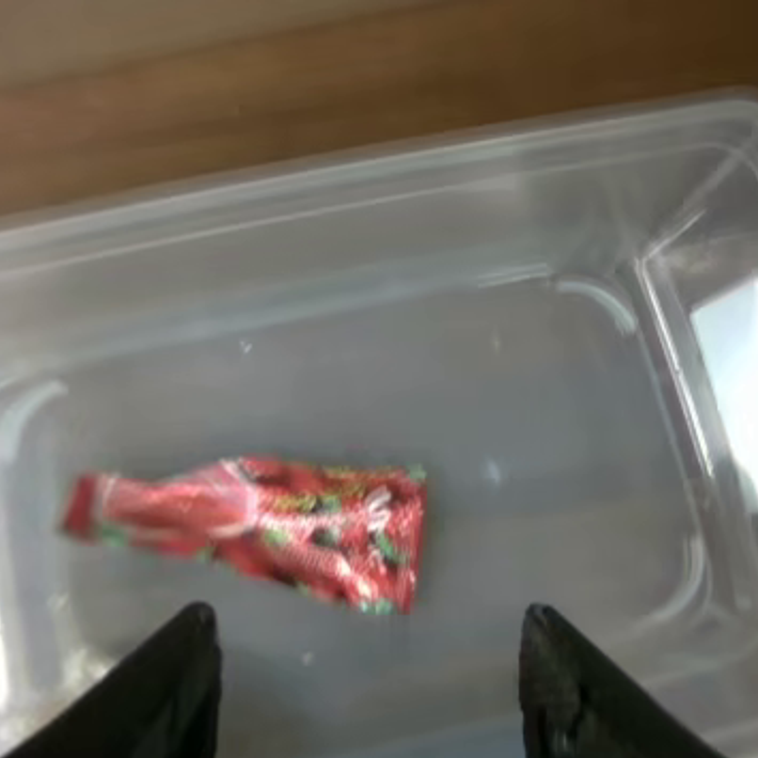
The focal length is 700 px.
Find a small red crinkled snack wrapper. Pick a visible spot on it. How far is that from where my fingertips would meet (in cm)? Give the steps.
Where the fingertips would meet: at (367, 636), depth ~ 9.5 cm
Small red crinkled snack wrapper: at (312, 524), depth ~ 26.5 cm
Forward = object depth - fingertip depth = 26.5 - 9.5 = 17.0 cm
Right of the fingertips ~ -2.1 cm
Down from the fingertips ~ 1.9 cm
Distance = sqrt(forward**2 + right**2 + down**2) = sqrt(17.0**2 + (-2.1)**2 + 1.9**2) = 17.2 cm
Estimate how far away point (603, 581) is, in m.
0.280
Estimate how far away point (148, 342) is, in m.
0.294
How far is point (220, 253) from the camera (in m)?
0.255
